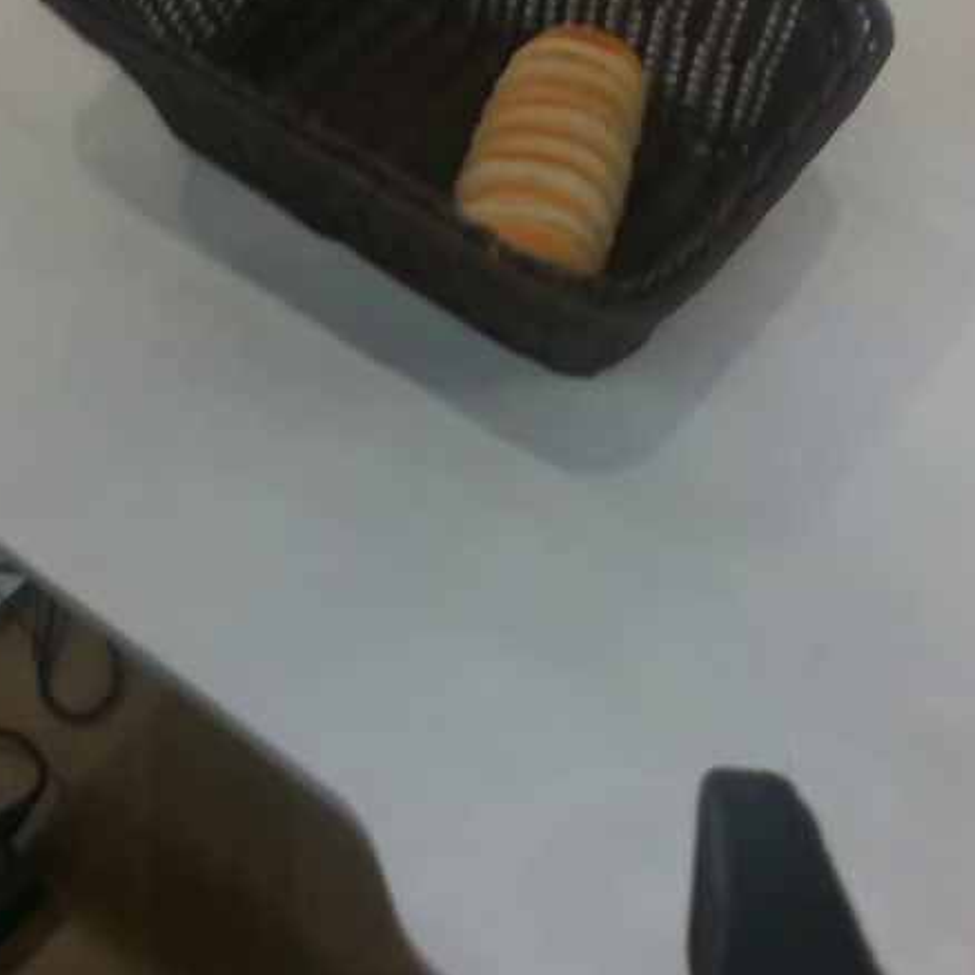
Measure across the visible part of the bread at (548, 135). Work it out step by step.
True size ≈ 6.3 cm
Edges: (483, 112), (631, 166)
Size in the image = √((631 − 483)² + (166 − 112)²) = 158 px
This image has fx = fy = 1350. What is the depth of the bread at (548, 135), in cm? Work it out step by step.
Depth = focal length × true size ÷ size in the image = 1350 × 6.3 ÷ 158 = 53.8 cm
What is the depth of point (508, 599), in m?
0.483
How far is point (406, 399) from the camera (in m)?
0.526
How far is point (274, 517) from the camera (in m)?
0.499
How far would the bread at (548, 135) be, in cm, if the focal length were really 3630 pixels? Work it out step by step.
Depth = focal length × true size ÷ size in the image = 3630 × 6.3 ÷ 158 = 144.7 cm
